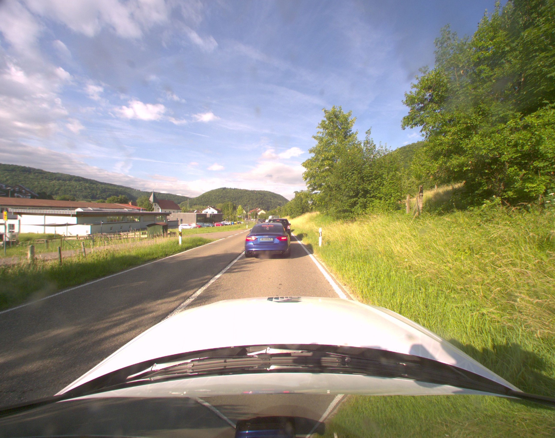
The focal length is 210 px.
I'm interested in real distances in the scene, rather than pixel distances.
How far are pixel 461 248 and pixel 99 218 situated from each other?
207 ft

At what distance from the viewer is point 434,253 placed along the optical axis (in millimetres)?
5673

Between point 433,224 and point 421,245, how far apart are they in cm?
160

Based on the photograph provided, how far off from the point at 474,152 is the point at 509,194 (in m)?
1.81

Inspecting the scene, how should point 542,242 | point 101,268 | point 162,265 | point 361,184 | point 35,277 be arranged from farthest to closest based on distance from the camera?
point 361,184 → point 162,265 → point 101,268 → point 35,277 → point 542,242

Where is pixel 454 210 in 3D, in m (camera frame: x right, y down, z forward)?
(7.40, -0.30, 8.86)

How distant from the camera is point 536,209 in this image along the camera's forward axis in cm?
526

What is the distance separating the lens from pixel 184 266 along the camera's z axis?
22.3 ft

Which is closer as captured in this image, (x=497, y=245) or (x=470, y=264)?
(x=470, y=264)

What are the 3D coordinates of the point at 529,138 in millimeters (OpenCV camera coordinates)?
(5599, -1764, 4688)

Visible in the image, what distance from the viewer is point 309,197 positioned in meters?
27.1

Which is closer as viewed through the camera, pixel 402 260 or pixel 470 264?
pixel 470 264

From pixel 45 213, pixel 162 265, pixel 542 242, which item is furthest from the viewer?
pixel 45 213

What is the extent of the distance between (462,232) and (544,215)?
1.56m

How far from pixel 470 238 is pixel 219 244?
1147cm

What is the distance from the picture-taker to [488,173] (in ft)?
23.2

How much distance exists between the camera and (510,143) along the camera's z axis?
5139mm

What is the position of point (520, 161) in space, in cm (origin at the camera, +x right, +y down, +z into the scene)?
(776, -182, 673)

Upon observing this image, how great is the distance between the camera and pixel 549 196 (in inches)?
216

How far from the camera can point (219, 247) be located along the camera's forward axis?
1102 cm

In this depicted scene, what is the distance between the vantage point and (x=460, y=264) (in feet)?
15.4

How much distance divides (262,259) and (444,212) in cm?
852

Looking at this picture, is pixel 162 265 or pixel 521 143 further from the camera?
pixel 162 265
